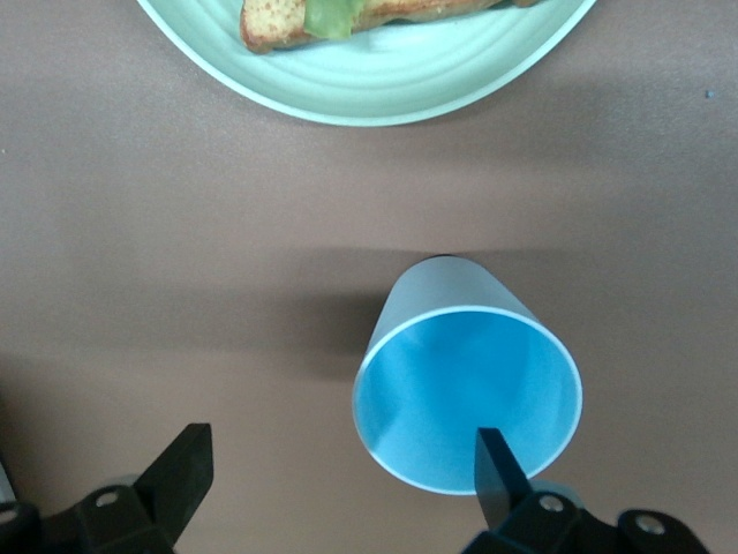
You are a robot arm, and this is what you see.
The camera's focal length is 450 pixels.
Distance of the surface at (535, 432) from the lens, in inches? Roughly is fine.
Looks like 7 in.
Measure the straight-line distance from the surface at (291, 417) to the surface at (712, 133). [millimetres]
Around 250 mm, point to point.
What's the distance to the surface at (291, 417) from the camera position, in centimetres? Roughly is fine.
The depth is 26 cm.
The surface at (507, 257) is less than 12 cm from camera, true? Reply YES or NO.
NO.
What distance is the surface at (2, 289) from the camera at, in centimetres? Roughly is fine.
The surface at (2, 289) sits about 24 cm away.
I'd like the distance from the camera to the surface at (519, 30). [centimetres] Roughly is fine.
About 17 cm from the camera.
